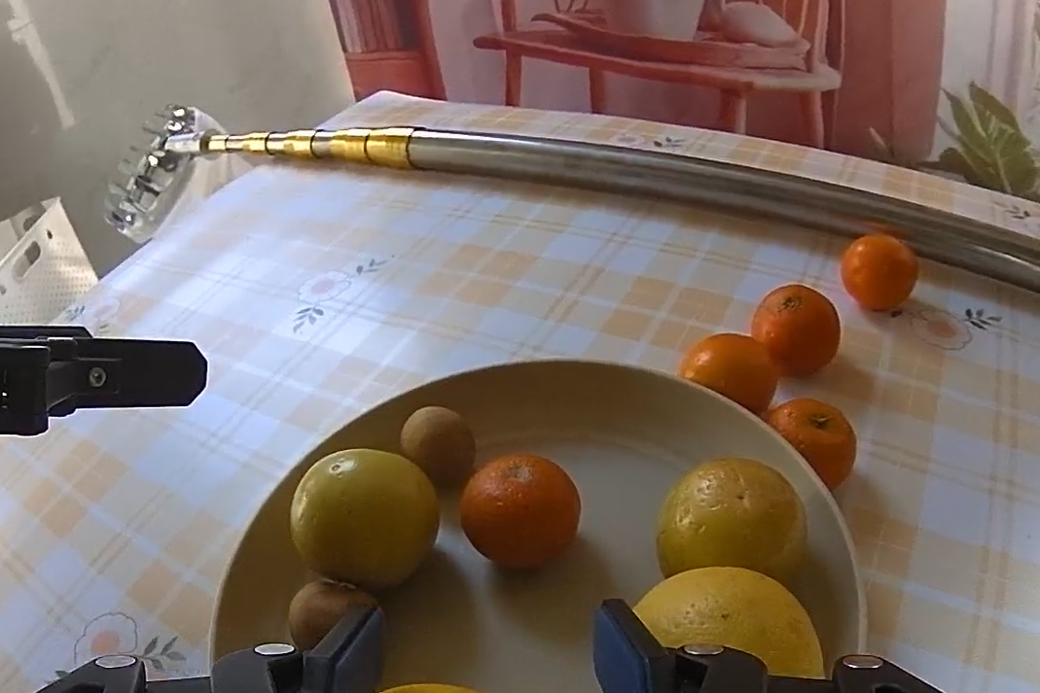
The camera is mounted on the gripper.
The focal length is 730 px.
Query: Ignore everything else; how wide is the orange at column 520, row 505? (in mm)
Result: ~37 mm.
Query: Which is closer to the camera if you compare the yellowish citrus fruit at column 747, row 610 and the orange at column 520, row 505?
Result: The yellowish citrus fruit.
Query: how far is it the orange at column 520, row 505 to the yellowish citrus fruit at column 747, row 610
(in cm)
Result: ~8.3 cm.
